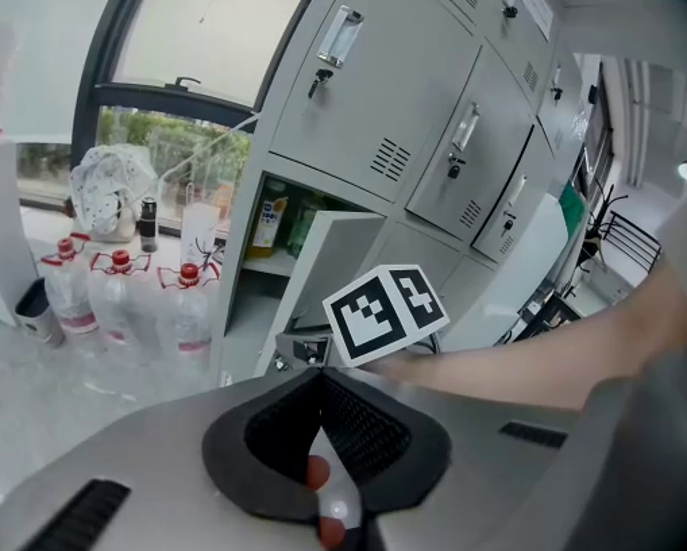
camera-to-point at (385, 118) distance (centimetres): 29.7
camera-to-point at (240, 307) distance (centimetres): 56.2
camera-to-shelf located at (276, 224) distance (centimetres): 43.2
camera-to-point at (166, 134) distance (centimetres): 63.2
camera-to-point at (180, 131) distance (centimetres): 65.0
camera-to-point at (498, 184) distance (centimetres): 46.9
